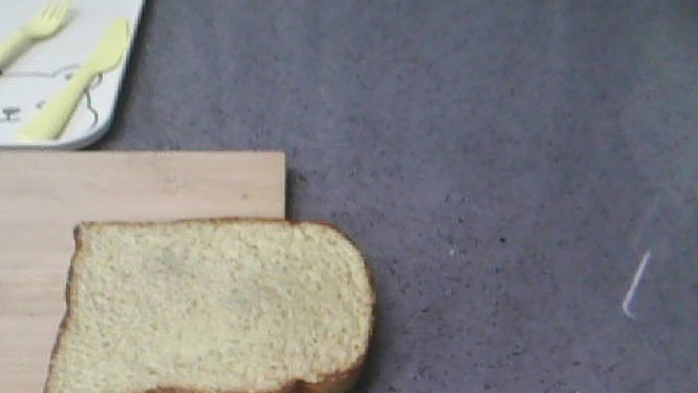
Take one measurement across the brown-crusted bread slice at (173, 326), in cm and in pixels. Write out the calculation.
Actual size ~ 13.9 cm
Endpoints: (59, 331), (372, 319)
Size in the image = sqrt((372 - 59)**2 + (331 - 319)**2) = 313 px
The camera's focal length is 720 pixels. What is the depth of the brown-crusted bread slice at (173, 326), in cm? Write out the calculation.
Distance = focal length * actual size / size in the image = 720 * 13.9 / 313 = 32.0 cm
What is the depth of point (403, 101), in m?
0.50
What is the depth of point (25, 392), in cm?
31.8
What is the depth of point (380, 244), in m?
0.41
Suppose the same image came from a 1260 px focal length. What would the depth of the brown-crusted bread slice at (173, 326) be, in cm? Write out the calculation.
Distance = focal length * actual size / size in the image = 1260 * 13.9 / 313 = 56.0 cm
